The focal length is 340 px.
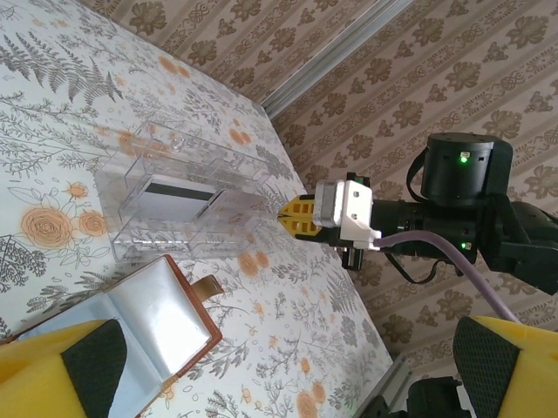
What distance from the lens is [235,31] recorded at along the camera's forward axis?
2.386 ft

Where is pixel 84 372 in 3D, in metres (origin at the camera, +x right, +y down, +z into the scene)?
(-0.045, 0.037, 0.077)

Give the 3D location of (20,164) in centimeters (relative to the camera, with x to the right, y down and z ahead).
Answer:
(-23.7, -4.1, 30.4)

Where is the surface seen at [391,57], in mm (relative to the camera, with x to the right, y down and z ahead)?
(270, -375, 829)

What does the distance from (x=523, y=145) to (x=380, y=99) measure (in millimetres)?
324

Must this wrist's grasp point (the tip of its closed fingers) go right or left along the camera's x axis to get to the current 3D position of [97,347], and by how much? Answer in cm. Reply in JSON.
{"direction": "left", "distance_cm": 4.7}

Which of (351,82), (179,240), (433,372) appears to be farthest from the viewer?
(351,82)

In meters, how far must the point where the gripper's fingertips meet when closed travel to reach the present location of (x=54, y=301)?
0.25

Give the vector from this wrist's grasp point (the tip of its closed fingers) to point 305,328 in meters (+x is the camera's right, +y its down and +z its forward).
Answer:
(0.035, 0.149, 0.428)

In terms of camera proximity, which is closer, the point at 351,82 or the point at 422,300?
the point at 422,300

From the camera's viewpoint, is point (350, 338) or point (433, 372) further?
point (433, 372)

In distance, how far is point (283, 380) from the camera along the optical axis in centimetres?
42.1

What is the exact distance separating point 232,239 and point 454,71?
0.63 m

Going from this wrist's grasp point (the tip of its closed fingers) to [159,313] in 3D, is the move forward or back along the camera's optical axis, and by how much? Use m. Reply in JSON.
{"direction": "forward", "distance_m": 0.211}

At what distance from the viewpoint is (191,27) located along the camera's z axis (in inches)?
26.52

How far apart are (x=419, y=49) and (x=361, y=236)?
27.12 inches

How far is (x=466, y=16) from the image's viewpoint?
74.7cm

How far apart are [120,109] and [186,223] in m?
0.19

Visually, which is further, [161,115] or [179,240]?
[161,115]

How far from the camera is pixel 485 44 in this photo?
72.3 cm

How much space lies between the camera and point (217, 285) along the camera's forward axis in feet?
1.11

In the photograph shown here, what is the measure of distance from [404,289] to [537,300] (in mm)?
246

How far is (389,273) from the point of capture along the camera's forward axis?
0.79 m

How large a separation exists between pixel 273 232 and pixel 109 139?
0.30 metres

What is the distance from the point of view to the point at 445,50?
76.4 centimetres

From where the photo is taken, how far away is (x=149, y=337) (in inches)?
11.59

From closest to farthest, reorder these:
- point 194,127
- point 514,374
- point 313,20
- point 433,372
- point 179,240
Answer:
1. point 514,374
2. point 179,240
3. point 194,127
4. point 433,372
5. point 313,20
